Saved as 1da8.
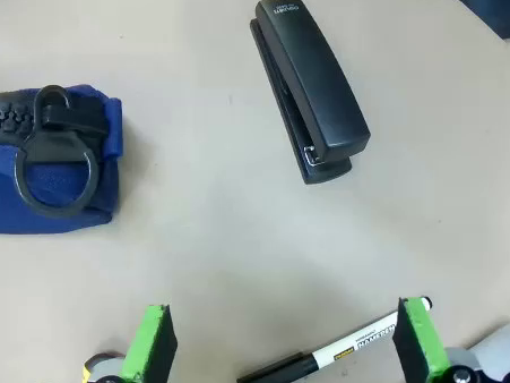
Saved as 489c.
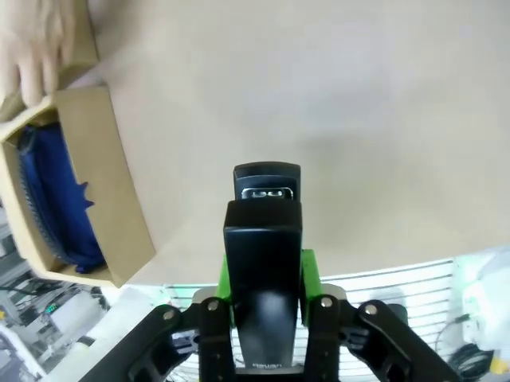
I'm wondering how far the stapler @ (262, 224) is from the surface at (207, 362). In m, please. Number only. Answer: 0.051
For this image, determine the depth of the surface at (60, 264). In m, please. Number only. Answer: 0.382
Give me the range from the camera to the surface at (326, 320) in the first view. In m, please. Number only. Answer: 0.248
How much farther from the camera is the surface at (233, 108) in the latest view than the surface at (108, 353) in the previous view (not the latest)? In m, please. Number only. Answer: 0.052
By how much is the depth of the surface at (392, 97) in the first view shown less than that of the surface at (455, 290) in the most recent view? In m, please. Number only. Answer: 0.139
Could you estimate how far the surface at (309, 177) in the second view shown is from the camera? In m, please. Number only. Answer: 0.285
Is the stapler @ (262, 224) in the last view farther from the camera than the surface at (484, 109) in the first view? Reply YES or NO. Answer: NO.
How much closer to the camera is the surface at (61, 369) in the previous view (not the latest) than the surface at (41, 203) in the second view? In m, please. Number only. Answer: 0.084
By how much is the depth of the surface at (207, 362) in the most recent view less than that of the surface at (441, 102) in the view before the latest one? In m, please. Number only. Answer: 0.201
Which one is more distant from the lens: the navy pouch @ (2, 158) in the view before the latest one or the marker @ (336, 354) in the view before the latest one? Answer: marker
